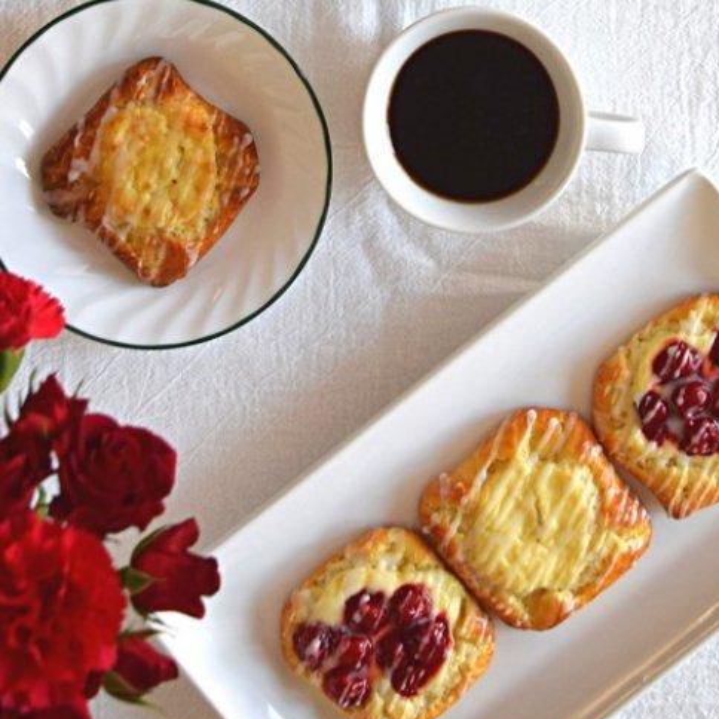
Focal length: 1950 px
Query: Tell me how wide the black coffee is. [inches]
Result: About 2.9 in
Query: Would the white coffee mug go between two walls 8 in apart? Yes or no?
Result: Yes
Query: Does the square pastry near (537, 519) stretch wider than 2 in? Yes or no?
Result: Yes
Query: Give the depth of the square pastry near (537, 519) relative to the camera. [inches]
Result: About 33.5 in
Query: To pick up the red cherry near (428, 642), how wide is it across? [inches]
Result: About 0.8 in
